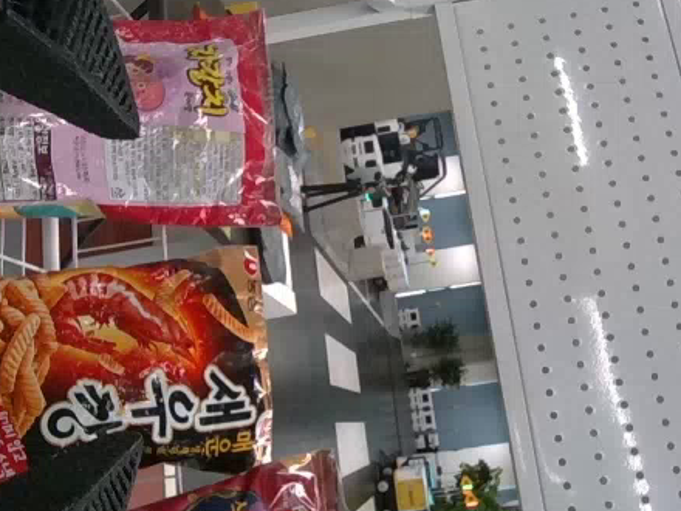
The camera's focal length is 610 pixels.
Question: What distance is the surface at (463, 109) from the camera at?
1) 46.9 centimeters
2) 68.1 centimeters
3) 22.3 centimeters
4) 32.3 centimeters
Answer: 1)

Question: Report the depth value at the perforated white panel at pixel (621, 304).
1) 24.0 centimeters
2) 41.2 centimeters
Answer: 2)

Question: Camera distance of the surface at (28, 3)?
1) 6.8 centimeters
2) 11.4 centimeters
Answer: 2)

Question: Please report the distance between the lens and the surface at (619, 133).
1) 88.8 centimeters
2) 22.5 centimeters
3) 176.4 centimeters
4) 44.7 centimeters
Answer: 4)

